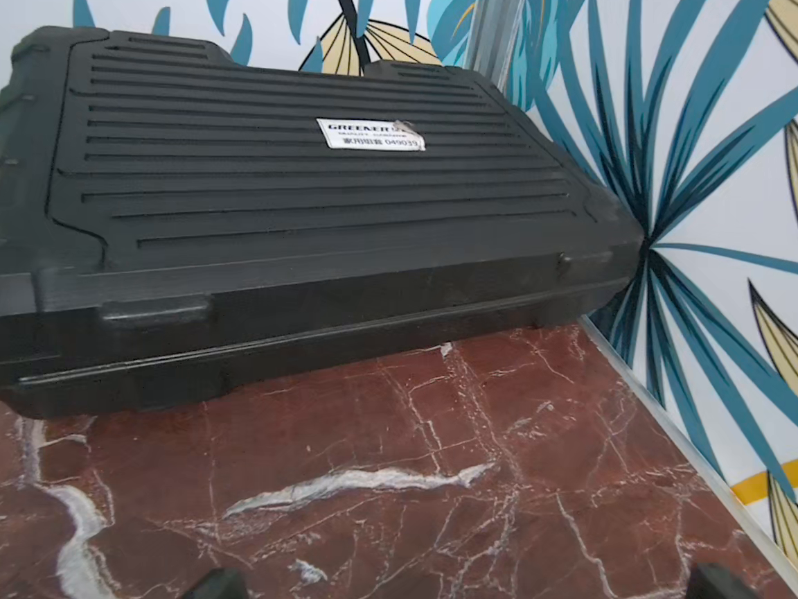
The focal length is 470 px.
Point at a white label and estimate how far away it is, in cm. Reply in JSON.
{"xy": [370, 133], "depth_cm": 31.8}
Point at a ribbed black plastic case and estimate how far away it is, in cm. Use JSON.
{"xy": [271, 222], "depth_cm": 22.9}
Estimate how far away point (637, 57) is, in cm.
35.5
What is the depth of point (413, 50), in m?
0.481
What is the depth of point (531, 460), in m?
0.264
